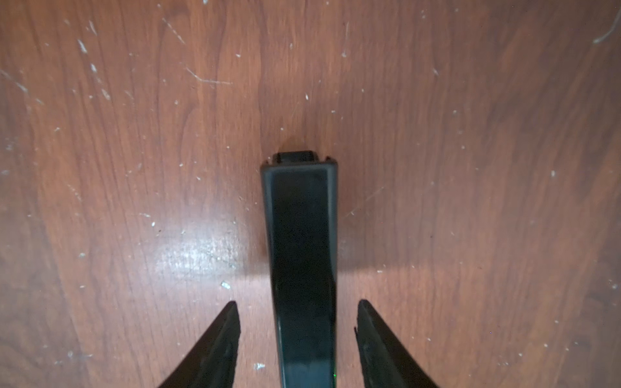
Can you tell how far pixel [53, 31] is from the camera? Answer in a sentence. Seen from the camera, pixel [53, 31] lies at a depth of 9.1 centimetres.
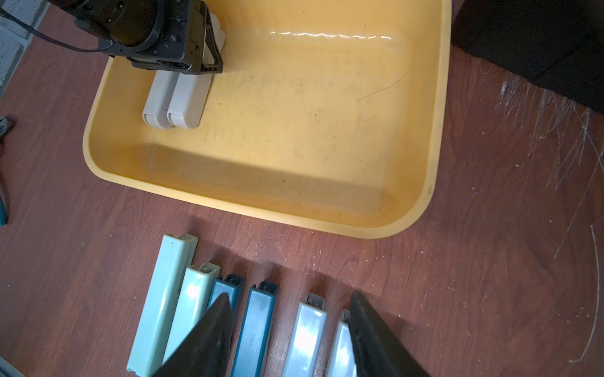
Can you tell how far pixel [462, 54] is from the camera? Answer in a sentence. Seen from the camera, pixel [462, 54] lies at a depth of 24.6 centimetres.
